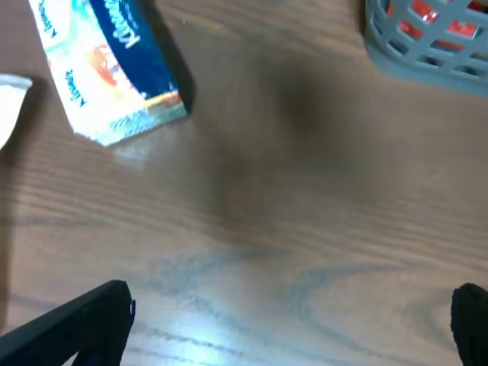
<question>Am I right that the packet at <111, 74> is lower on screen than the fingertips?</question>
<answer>no</answer>
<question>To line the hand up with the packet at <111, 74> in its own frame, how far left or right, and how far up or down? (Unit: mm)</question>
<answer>left by 123 mm / up by 40 mm</answer>
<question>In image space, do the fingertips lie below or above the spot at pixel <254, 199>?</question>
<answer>below</answer>
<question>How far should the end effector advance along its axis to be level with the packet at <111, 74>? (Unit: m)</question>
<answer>0.163 m</answer>
